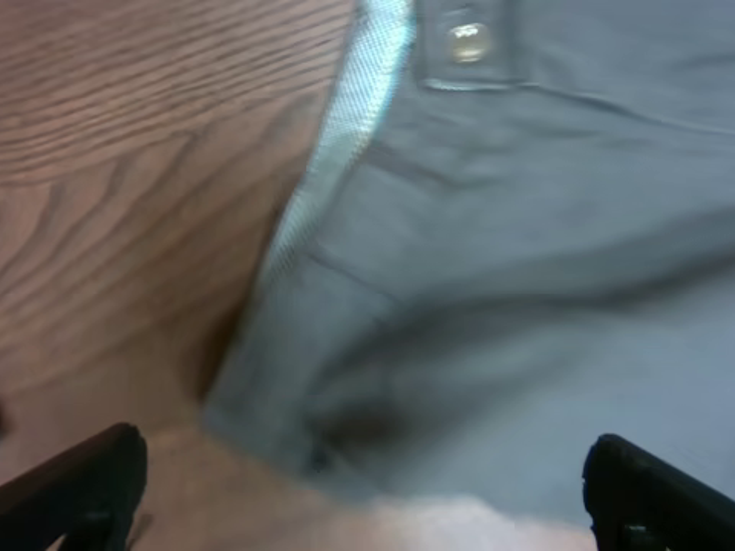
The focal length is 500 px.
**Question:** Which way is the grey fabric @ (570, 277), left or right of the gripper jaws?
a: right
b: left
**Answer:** a

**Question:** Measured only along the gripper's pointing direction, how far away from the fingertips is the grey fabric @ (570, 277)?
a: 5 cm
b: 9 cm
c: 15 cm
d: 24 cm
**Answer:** c

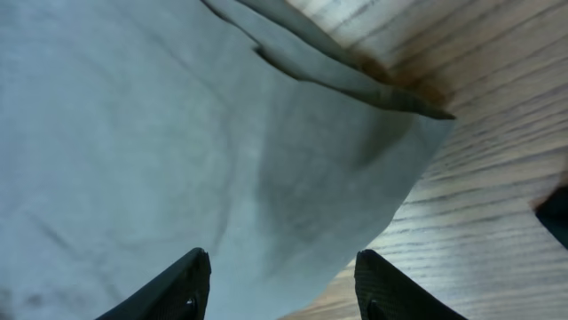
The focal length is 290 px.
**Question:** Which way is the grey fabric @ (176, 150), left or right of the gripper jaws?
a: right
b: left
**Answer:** b

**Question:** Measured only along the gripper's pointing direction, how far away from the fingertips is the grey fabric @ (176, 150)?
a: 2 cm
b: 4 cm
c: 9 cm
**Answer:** c

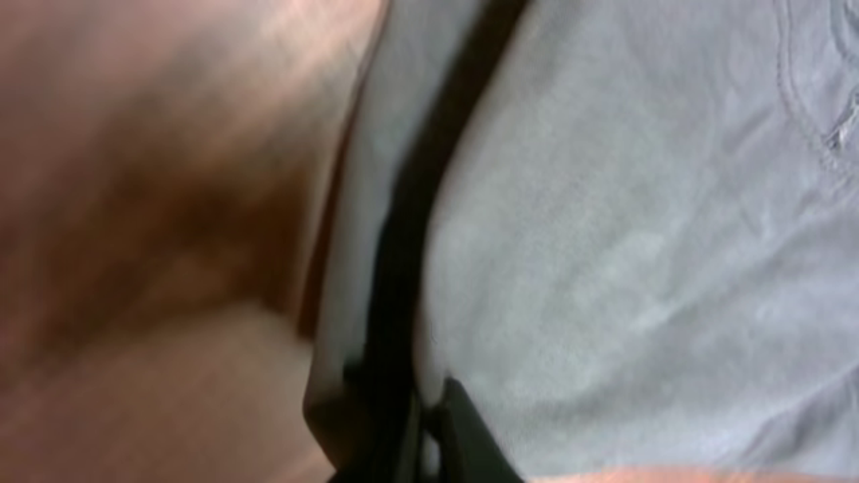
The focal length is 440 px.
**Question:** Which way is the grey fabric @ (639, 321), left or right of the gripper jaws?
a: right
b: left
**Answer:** a

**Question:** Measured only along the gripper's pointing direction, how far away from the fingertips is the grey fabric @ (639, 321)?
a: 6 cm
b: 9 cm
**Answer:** a

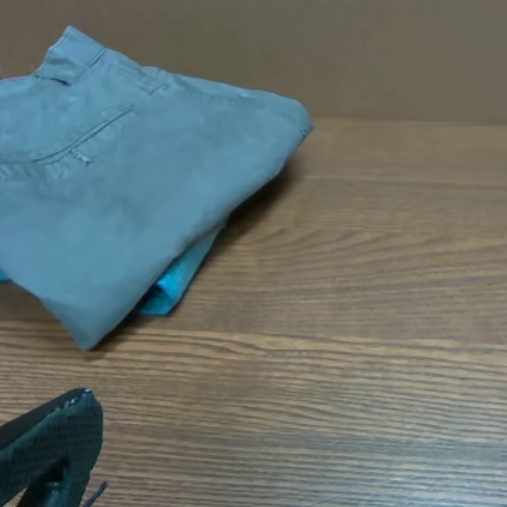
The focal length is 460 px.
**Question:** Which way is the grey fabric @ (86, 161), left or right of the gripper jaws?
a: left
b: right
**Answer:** a

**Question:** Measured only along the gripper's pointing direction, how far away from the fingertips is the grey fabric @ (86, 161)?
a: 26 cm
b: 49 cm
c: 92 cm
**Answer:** a

